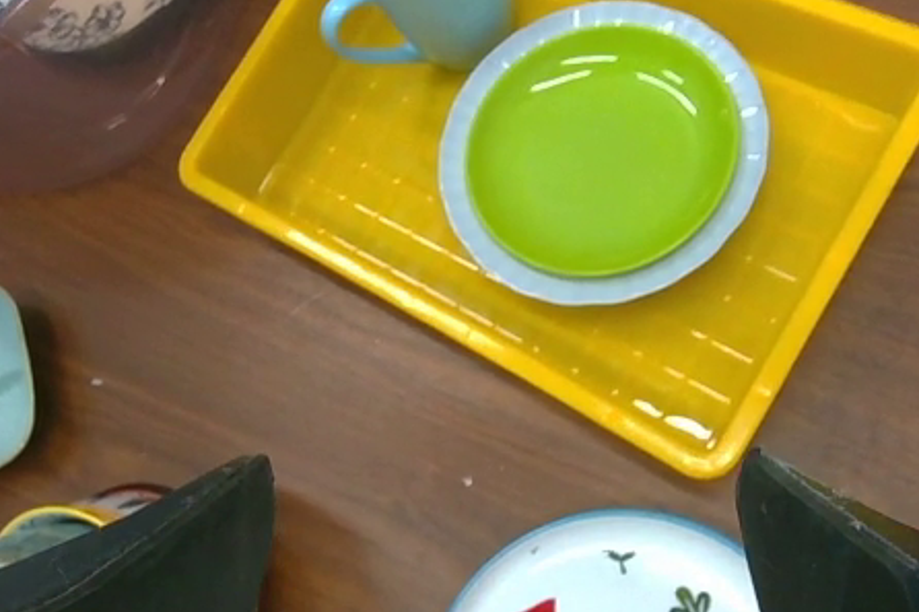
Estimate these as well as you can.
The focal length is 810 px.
Operator: Which horizontal direction in the frame leads the yellow tray at pixel (318,145) to the lime-green plate at pixel (606,139)?
Robot: right
Operator: Is the lime-green plate at pixel (606,139) too wide relative to a 0.4 m gripper opening? Reply YES or NO.
Robot: NO
